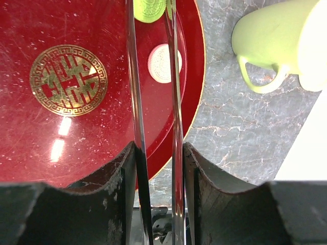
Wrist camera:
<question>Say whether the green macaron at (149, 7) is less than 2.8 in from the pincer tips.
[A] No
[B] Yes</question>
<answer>[A]</answer>
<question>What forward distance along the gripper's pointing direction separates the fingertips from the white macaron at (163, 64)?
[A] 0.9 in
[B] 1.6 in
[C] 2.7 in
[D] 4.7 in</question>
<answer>[D]</answer>
